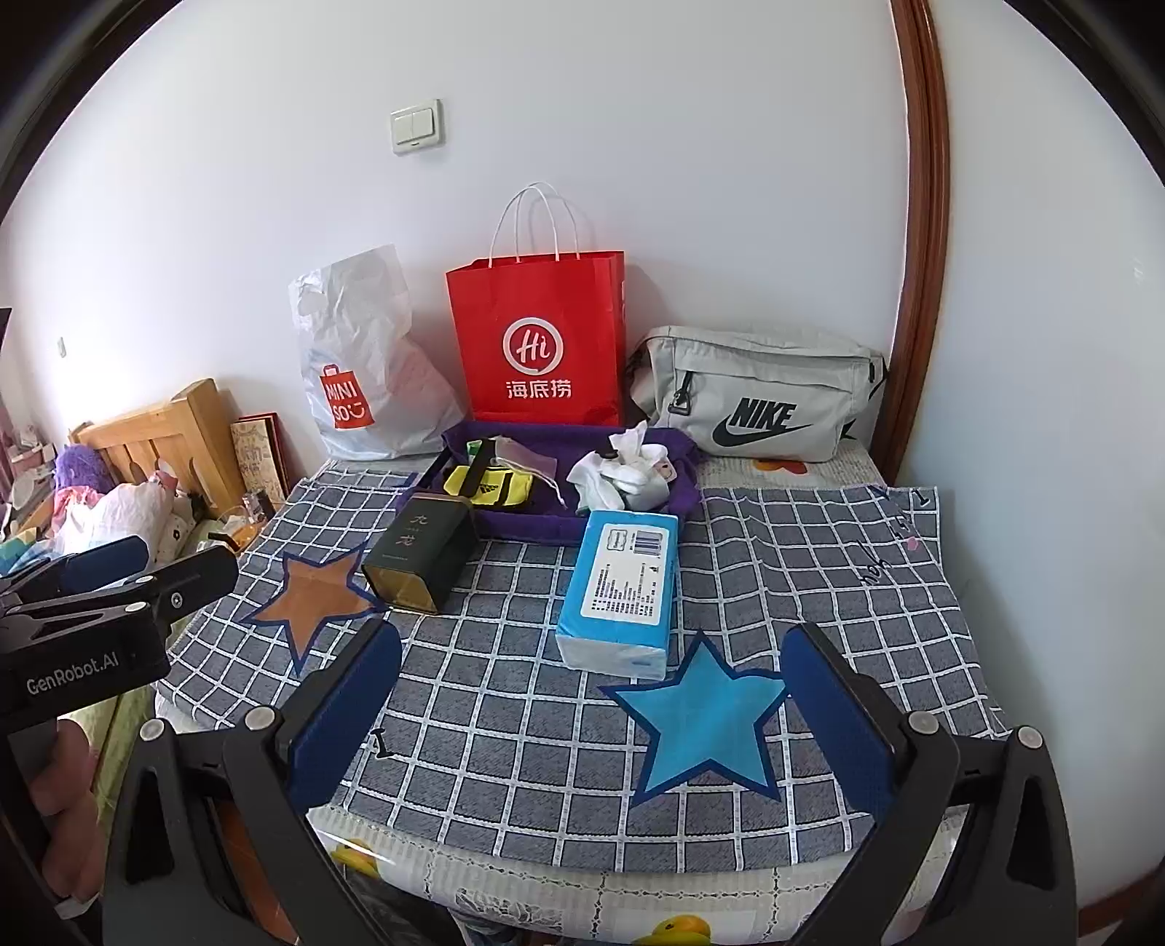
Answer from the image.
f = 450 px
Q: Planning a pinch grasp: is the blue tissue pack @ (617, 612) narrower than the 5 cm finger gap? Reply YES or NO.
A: NO
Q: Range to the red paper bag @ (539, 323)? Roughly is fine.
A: The camera is 57 cm from the red paper bag @ (539, 323).
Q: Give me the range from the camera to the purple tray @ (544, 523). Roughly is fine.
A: 49 cm, roughly.
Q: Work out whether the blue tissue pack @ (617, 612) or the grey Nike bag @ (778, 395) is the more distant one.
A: My answer is the grey Nike bag.
